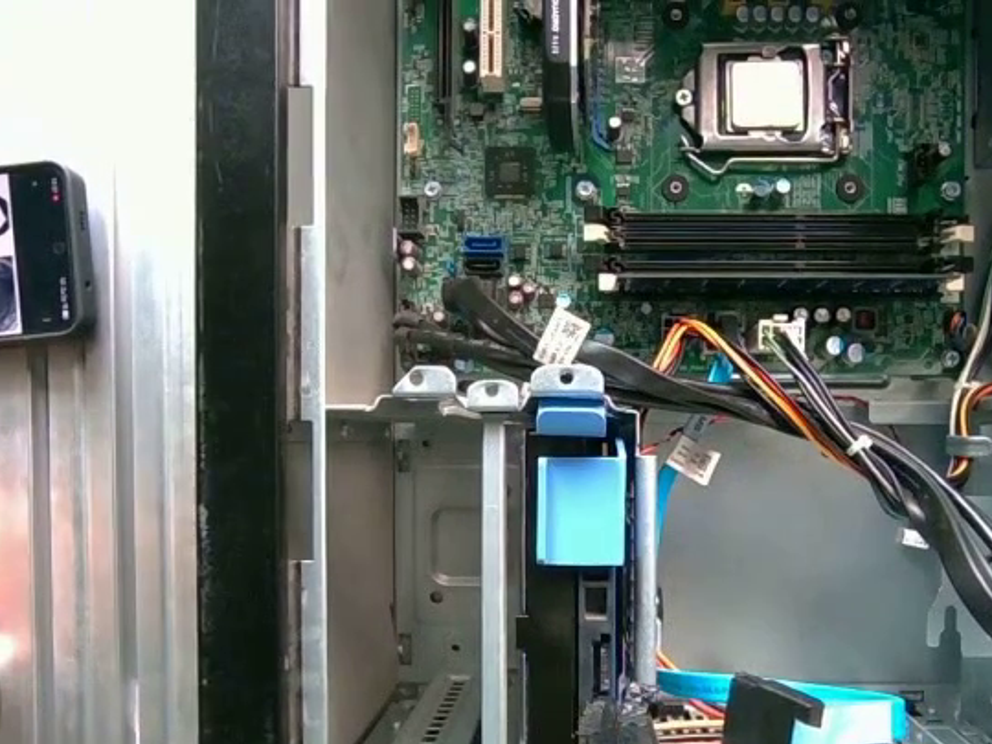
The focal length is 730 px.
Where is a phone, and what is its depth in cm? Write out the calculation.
Location: (39, 258)
Edges: (39, 162), (39, 338)
Apparent size = 338 - 162 = 176 px
True size ≈ 7.8 cm
Depth = focal length * true size / apparent size = 730 * 7.8 / 176 = 32.4 cm
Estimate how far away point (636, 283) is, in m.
0.291
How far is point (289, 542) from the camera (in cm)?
16.3
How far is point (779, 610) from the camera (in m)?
0.334
